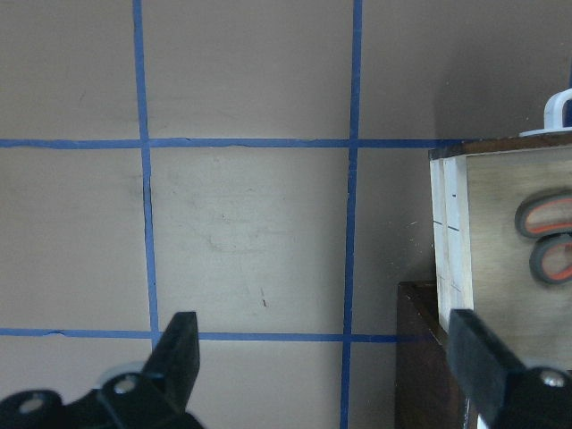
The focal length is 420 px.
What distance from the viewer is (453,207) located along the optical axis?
1.068 ft

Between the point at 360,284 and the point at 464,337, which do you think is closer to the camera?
the point at 464,337

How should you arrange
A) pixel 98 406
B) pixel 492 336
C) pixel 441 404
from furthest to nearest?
pixel 441 404
pixel 492 336
pixel 98 406

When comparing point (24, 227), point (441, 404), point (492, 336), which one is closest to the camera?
point (492, 336)

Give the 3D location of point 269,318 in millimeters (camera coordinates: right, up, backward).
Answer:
(-30, -131, -518)

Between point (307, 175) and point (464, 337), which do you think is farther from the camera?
point (307, 175)

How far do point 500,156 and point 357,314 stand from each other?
0.827 feet

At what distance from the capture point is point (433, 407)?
0.376 m

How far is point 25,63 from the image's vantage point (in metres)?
0.472

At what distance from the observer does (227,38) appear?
463 mm

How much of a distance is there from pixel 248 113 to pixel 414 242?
0.246 metres

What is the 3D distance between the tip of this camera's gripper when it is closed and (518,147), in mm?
216

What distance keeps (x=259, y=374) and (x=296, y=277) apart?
0.453ft

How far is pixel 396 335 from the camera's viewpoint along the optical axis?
1.689 ft

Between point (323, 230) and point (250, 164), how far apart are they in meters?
0.116

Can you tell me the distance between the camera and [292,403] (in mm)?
538

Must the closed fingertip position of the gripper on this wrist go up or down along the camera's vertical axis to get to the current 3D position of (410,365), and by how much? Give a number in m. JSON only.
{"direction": "down", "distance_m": 0.126}

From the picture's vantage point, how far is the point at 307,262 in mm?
505

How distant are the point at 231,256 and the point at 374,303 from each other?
0.599 feet

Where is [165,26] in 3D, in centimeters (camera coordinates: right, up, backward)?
(-14.1, 20.7, -46.2)

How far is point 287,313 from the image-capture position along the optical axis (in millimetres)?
517

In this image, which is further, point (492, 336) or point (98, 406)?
point (492, 336)

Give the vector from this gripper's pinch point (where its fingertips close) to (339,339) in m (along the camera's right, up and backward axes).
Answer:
(0.046, -0.118, -0.361)

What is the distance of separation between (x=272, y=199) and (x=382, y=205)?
0.424 feet

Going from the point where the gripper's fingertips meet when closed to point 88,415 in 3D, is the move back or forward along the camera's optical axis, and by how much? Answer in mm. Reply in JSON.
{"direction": "back", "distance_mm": 65}

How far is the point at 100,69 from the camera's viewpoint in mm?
472

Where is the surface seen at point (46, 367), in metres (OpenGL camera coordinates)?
(-0.319, -0.200, -0.538)
